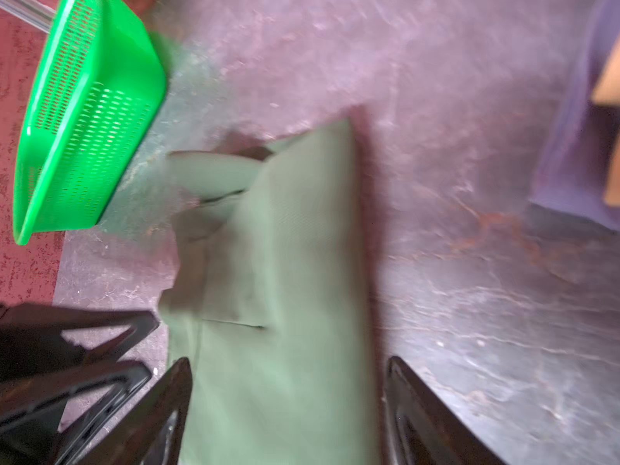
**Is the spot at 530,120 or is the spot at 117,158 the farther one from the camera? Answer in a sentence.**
Comparing how far the spot at 530,120 and the spot at 117,158 are from the camera, the farther is the spot at 117,158.

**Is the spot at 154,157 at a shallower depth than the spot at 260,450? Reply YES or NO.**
NO

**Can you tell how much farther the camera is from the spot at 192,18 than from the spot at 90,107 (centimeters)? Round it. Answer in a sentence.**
Behind the spot at 90,107, at a greater camera distance, sits the spot at 192,18, by 4 cm.

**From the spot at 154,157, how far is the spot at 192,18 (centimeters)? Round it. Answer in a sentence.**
The distance from the spot at 154,157 to the spot at 192,18 is 18 cm.

